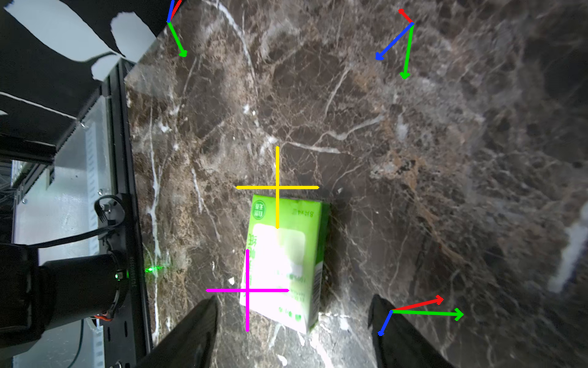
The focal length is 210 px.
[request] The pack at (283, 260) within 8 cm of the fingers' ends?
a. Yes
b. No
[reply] a
